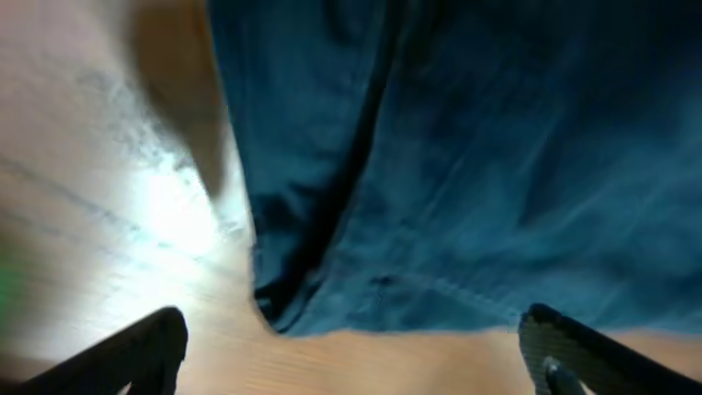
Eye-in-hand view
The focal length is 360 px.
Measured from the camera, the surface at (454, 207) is 12.7 cm away.
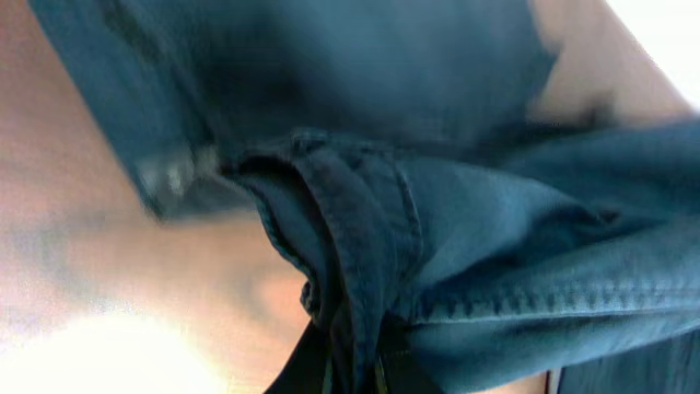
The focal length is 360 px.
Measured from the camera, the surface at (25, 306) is 18.2 cm away.
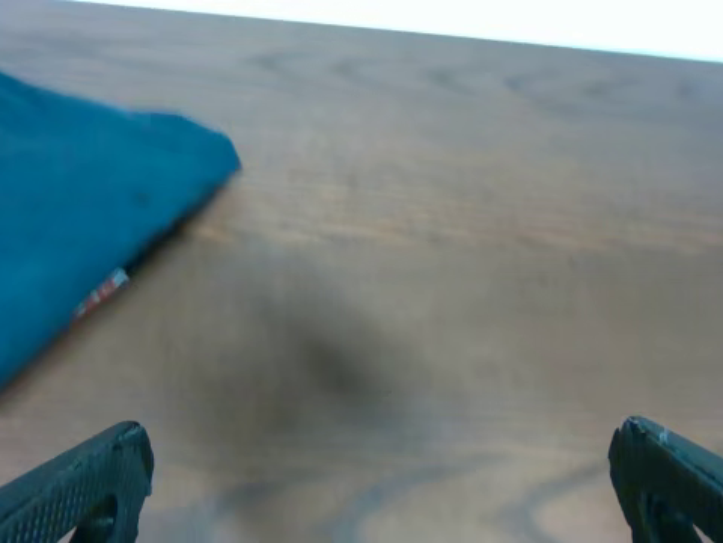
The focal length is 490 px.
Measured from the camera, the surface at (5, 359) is 26.9 cm away.
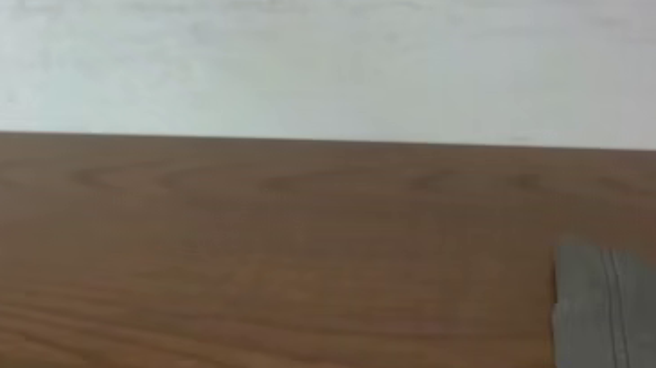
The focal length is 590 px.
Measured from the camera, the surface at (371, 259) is 42.7 cm away.
